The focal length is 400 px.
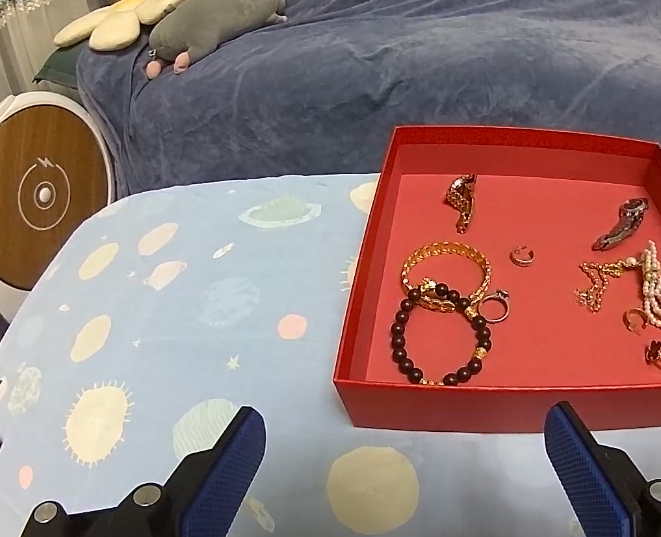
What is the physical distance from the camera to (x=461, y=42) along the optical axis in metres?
0.674

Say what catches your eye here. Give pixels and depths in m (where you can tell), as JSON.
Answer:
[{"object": "shallow red tray", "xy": [545, 334], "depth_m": 0.210}, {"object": "dark bead bracelet", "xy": [439, 334]}, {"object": "gold bangle", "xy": [446, 273]}, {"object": "gold chain", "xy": [597, 282]}, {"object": "blue cover", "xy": [501, 32], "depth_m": 0.686}, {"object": "pearl strand", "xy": [656, 286]}]

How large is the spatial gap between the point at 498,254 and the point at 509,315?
5.5 centimetres

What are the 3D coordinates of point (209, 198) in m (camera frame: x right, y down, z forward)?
(-0.127, -0.073, 0.402)

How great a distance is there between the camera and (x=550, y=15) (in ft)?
2.477

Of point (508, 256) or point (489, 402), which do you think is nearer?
point (489, 402)

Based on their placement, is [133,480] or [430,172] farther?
[430,172]

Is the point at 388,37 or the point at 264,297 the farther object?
the point at 388,37

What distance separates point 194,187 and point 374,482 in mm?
363

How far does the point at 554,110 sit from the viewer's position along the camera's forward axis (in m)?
0.628

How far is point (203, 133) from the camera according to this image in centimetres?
90.1

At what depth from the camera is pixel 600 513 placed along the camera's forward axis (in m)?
0.056

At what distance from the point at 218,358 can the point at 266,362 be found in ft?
0.117

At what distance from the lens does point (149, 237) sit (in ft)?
1.241

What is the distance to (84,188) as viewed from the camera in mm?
918

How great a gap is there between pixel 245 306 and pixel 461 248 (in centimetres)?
15.6

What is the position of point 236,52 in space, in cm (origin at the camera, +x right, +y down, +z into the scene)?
(-25.0, -52.4, 86.9)

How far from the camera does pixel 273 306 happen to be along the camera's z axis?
274 millimetres
